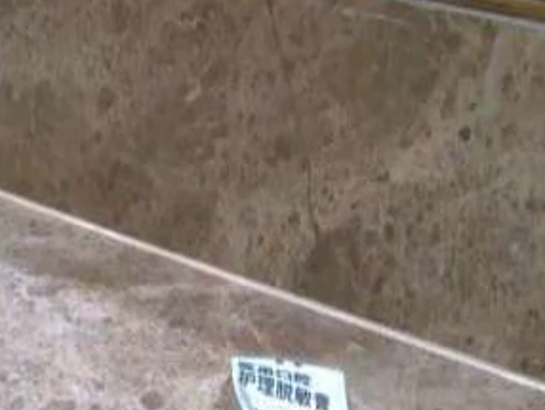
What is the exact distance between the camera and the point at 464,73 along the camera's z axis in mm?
281

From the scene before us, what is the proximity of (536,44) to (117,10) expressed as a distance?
0.657 ft

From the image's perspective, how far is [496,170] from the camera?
0.938 feet

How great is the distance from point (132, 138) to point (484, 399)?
0.206 metres

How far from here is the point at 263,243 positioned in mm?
331

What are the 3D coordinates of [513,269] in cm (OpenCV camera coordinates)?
(11.1, 2.3, 29.4)

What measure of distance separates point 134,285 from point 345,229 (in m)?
0.113

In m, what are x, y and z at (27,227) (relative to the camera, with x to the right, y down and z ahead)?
(-0.144, 0.010, 0.355)

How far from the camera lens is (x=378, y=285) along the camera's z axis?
31.6 cm

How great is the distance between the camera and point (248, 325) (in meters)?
0.311

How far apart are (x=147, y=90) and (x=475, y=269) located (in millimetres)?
179

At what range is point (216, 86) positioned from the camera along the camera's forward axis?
31.8 cm

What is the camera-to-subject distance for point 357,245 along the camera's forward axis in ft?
1.031

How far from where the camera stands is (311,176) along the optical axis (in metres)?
0.313
